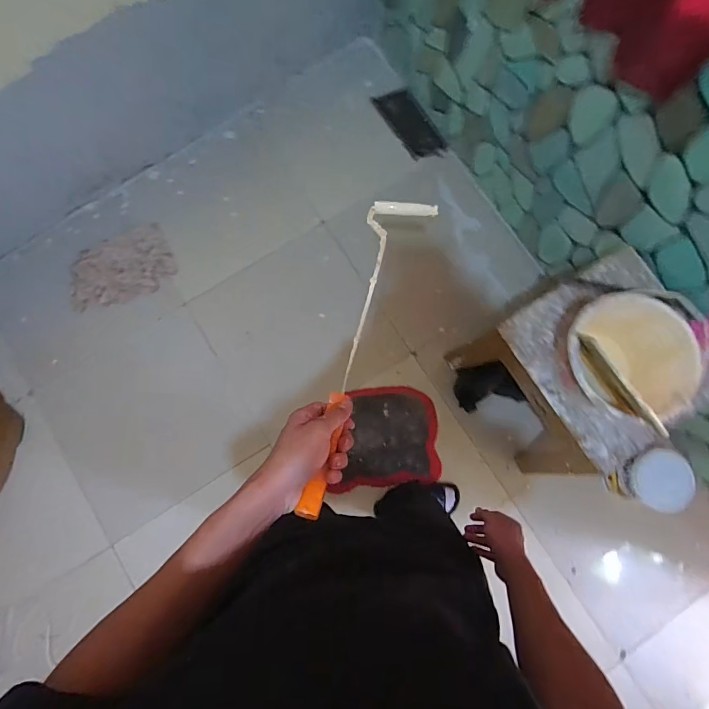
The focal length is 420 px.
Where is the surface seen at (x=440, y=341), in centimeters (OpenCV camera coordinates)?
(31.5, -4.8, 155.0)

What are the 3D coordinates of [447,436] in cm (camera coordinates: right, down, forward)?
(33.9, 29.9, 154.4)

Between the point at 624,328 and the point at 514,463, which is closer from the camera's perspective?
the point at 624,328

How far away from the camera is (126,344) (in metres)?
1.533

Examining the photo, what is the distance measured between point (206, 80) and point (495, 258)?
4.124 feet

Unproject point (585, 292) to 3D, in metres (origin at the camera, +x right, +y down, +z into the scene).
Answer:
(0.604, -0.161, 1.104)

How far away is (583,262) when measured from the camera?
1.358 metres

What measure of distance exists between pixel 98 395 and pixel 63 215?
664mm

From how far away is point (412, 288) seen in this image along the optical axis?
1.536 m

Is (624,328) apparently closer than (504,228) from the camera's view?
Yes

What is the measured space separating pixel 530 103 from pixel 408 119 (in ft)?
1.866

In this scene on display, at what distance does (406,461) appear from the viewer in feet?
4.831

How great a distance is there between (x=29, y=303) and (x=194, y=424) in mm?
744

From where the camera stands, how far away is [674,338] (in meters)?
0.910

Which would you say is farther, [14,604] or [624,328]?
[14,604]

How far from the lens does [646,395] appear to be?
1019 millimetres

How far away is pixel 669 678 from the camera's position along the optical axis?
1408 millimetres

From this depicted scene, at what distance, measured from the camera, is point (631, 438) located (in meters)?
1.045

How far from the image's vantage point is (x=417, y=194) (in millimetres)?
1701

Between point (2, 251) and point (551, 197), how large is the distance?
1.916m

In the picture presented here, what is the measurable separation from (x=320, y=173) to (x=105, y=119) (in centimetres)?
75.6
